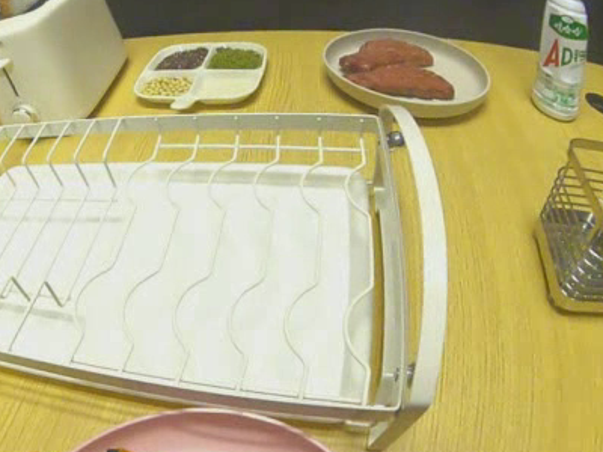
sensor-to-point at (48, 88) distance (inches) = 18.7
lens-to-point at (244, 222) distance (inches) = 15.7
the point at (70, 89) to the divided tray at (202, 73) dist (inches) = 6.7
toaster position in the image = (44, 50)
